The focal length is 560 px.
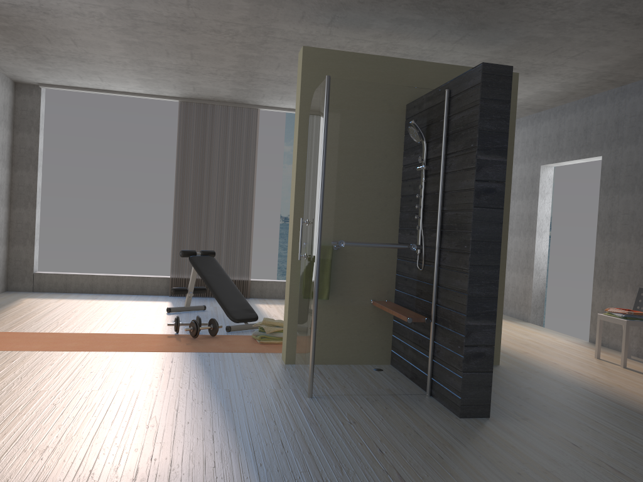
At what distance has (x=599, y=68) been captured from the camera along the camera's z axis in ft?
17.4

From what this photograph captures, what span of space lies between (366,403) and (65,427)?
5.75ft

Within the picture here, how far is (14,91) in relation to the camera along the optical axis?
732cm

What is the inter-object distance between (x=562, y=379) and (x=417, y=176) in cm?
214

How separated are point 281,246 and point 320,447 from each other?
36631mm

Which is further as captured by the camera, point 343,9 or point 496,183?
point 343,9

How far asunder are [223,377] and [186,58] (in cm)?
345

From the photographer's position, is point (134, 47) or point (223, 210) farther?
point (223, 210)

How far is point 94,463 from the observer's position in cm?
249

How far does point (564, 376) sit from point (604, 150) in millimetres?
2814

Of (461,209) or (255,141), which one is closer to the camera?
(461,209)

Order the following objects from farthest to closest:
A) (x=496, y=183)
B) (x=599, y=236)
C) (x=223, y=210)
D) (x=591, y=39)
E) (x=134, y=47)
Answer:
(x=223, y=210) > (x=599, y=236) > (x=134, y=47) > (x=591, y=39) > (x=496, y=183)

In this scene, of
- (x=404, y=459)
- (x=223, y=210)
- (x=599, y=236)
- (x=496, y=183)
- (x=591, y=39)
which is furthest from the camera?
(x=223, y=210)

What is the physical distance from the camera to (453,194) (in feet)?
11.8

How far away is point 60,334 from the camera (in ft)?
16.4

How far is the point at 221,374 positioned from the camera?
13.2ft

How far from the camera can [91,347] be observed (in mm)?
4611

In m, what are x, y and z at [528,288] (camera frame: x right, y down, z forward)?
(2.73, 0.63, 7.35)

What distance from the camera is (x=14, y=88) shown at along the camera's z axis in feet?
24.1

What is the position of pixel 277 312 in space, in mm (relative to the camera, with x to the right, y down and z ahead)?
(-547, 894, 6984)

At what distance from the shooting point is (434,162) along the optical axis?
12.2ft

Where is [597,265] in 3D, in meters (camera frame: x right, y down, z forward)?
(3.02, 0.27, 6.09)

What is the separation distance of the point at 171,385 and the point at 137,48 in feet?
11.4
